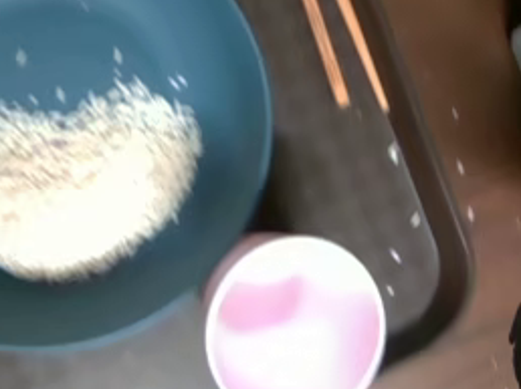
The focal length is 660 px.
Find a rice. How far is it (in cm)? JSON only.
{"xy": [57, 184], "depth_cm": 32.8}
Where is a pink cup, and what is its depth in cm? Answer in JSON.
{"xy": [295, 329], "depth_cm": 30.1}
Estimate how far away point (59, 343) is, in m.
0.288
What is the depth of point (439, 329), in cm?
36.8
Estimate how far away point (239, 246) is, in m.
0.306
